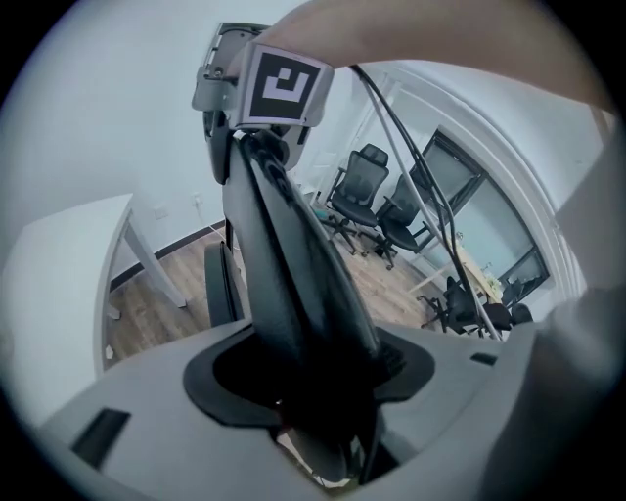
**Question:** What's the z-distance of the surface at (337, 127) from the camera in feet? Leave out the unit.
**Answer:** 5.6

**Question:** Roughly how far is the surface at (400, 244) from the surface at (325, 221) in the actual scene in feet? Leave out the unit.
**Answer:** 3.0

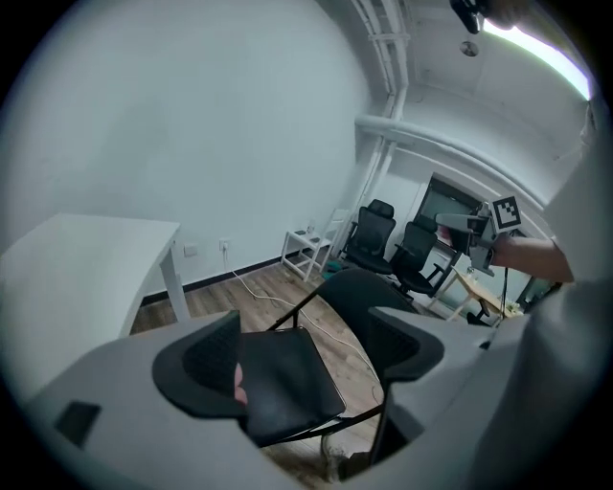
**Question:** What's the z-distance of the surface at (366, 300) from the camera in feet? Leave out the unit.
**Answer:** 1.4

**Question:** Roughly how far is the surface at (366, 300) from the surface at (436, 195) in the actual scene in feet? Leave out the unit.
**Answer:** 8.0

